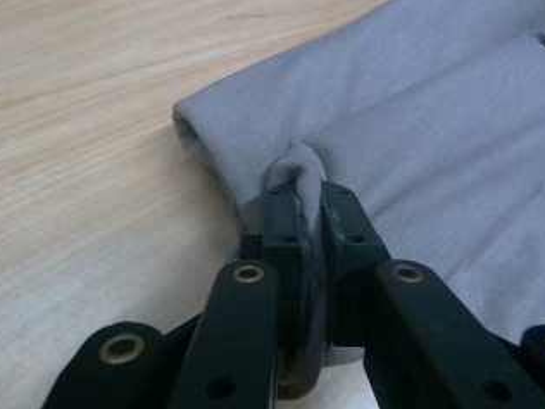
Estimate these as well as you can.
The difference in camera distance, the point at column 437, row 121 minus the point at column 287, row 306, is 5.4 centimeters.
Of the point at column 280, row 220 and the point at column 542, row 85, the one in front from the camera's view is the point at column 280, row 220.
The z-distance from the camera to the point at column 519, row 259 is 11.0 centimeters.
In the real scene, the point at column 147, row 97 and the point at column 280, row 220 are separated by 8.9 centimeters, point to point.
The point at column 492, row 140 has a depth from the camera of 13.6 centimeters.
The distance between the lens and the point at column 147, row 97 is 14.4 centimeters.
The 3D distance between the point at column 542, row 85 and the point at column 492, row 140 comes to 5.6 centimeters.
